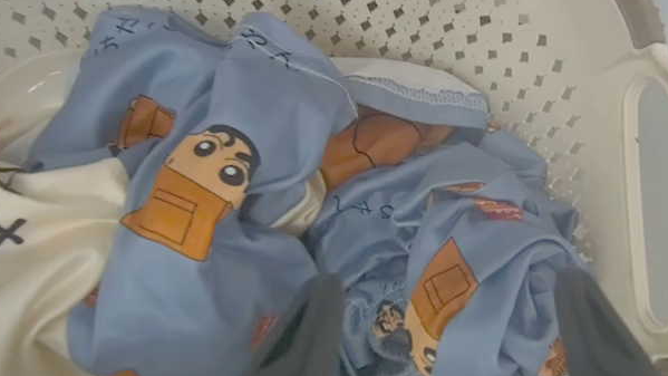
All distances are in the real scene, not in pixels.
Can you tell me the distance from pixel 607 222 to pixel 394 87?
11.7 cm

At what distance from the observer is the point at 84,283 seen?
211 millimetres

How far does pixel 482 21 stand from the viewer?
0.238 m

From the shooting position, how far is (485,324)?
0.168 meters

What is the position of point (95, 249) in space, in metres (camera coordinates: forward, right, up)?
(0.211, -0.080, -0.021)

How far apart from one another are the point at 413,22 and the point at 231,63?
8.6 centimetres

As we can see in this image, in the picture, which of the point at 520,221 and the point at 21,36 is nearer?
the point at 520,221

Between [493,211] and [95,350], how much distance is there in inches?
5.83

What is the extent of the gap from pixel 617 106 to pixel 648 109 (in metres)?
0.013

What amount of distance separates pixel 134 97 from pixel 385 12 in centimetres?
11.0

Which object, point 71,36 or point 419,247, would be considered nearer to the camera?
point 419,247

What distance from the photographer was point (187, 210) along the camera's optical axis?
0.665 ft

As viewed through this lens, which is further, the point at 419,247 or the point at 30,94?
the point at 30,94

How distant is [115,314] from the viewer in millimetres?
209

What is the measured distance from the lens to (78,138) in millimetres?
241

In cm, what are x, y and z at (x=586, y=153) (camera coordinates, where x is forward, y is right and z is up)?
(21.1, 10.2, 1.4)

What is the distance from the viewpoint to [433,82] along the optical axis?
270 mm

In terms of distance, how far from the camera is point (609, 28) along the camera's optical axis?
19.2 centimetres

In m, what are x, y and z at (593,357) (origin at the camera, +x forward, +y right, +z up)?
(0.079, 0.039, -0.026)

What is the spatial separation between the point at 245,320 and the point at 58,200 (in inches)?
3.10

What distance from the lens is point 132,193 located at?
0.697ft
